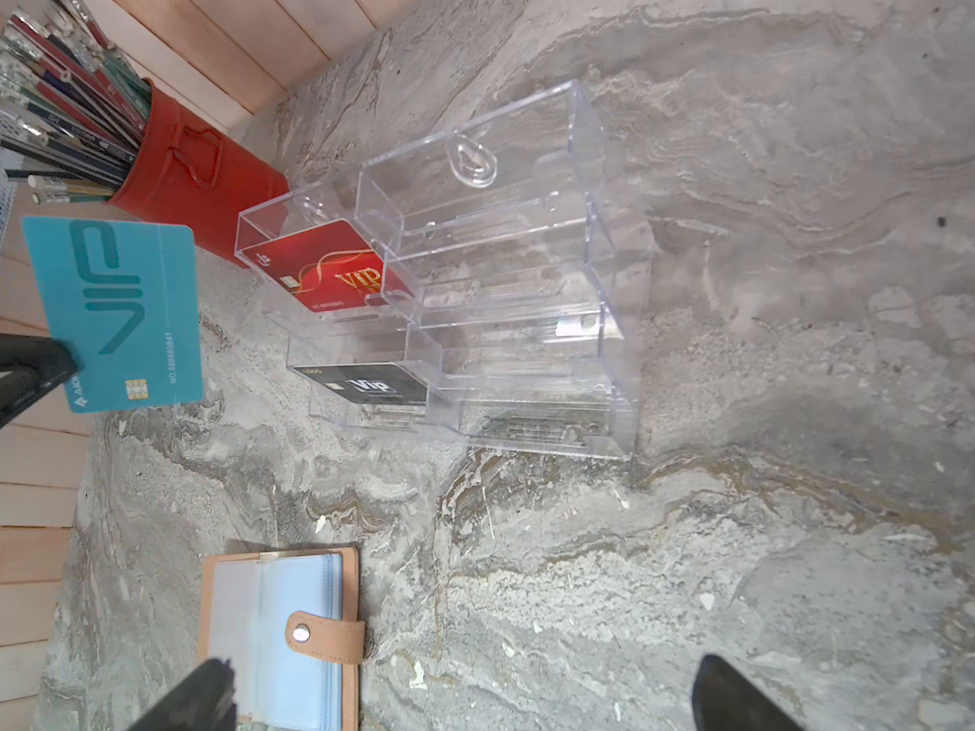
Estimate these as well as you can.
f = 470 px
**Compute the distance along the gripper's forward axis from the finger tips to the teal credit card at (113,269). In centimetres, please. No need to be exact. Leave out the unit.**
14

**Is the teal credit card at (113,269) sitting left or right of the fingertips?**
left

